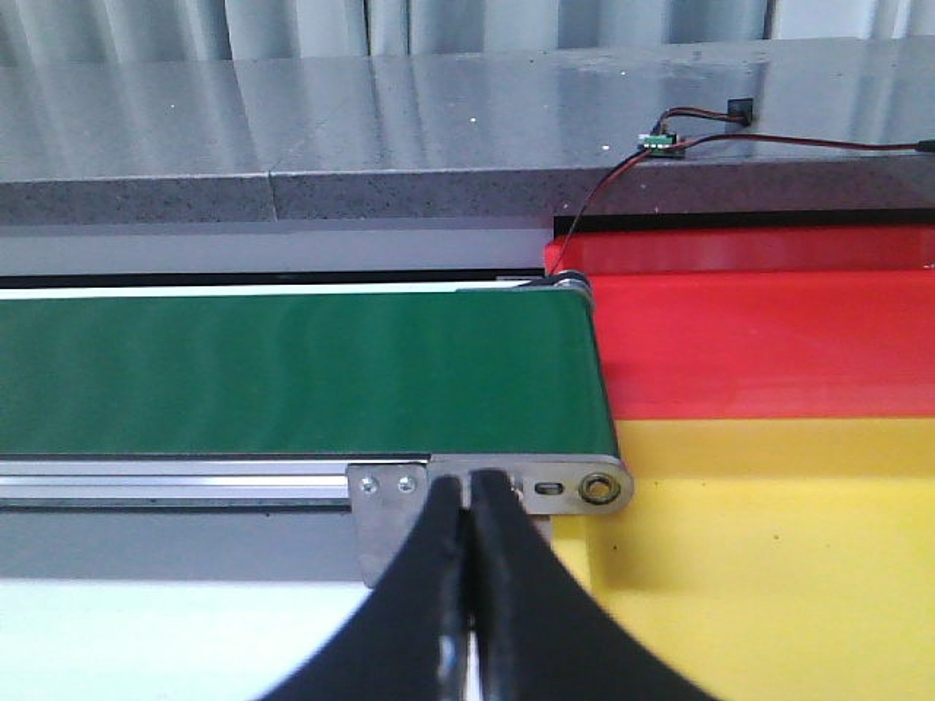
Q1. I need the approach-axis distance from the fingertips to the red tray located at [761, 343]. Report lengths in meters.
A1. 0.351 meters.

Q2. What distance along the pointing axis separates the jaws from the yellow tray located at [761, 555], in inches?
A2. Around 6.8 inches forward.

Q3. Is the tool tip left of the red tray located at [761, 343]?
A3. Yep.

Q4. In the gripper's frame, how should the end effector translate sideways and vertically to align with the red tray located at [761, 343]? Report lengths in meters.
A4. The in-plane displacement from the gripper axis to the red tray located at [761, 343] amounts to 0.193 meters to the right and 0.104 meters down.

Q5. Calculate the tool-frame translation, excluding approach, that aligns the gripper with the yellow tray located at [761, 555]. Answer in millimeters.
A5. Move the gripper 129 millimeters to the right and 136 millimeters down.

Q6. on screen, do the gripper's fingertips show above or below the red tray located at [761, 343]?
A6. The gripper's fingertips appear below the red tray located at [761, 343] in the photo.

